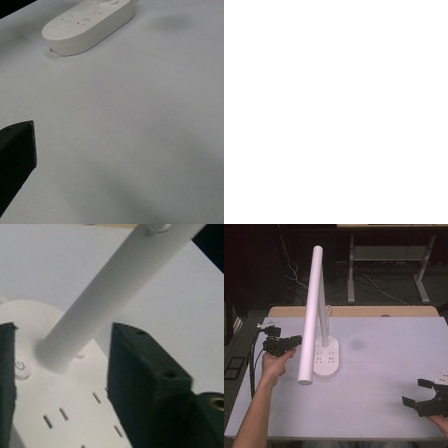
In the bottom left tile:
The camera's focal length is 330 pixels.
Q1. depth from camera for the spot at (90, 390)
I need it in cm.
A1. Approx. 21.8 centimetres.

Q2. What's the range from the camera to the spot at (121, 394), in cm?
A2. Approx. 9.8 centimetres.

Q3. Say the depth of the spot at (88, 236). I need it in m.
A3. Approx. 0.418 metres.

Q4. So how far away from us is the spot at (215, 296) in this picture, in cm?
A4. Approx. 54.8 centimetres.

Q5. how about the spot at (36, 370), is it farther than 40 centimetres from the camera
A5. No.

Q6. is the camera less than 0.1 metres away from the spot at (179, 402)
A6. Yes.

